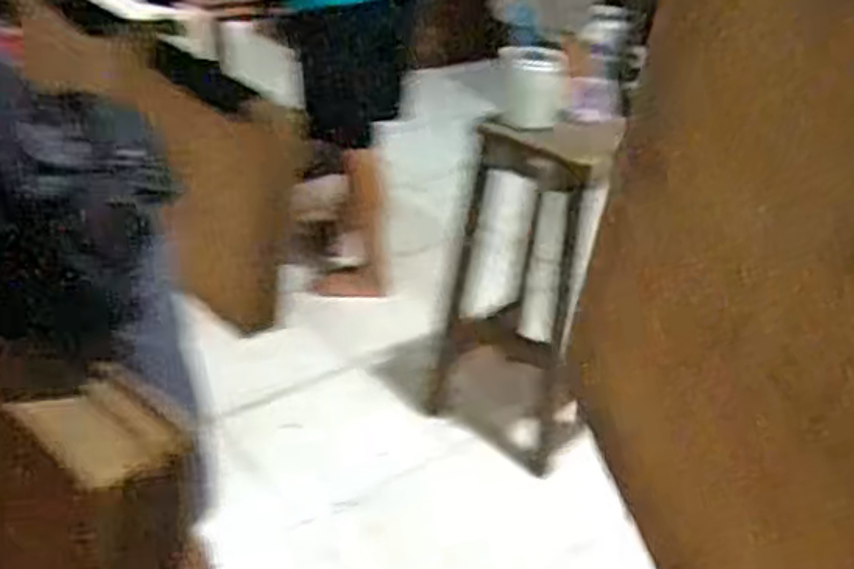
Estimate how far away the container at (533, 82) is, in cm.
190.2
